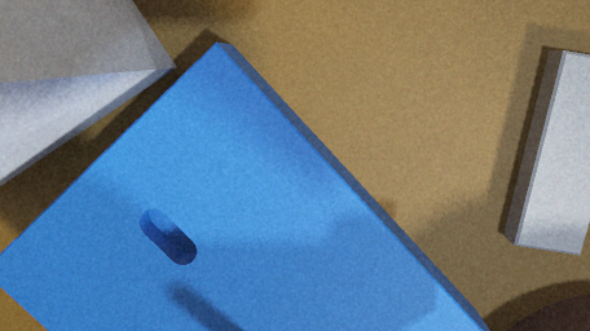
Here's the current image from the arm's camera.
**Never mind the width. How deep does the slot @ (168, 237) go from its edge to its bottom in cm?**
~1 cm

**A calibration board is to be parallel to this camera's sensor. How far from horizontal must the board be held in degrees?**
~11 deg

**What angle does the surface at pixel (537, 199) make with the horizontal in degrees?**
~0 deg

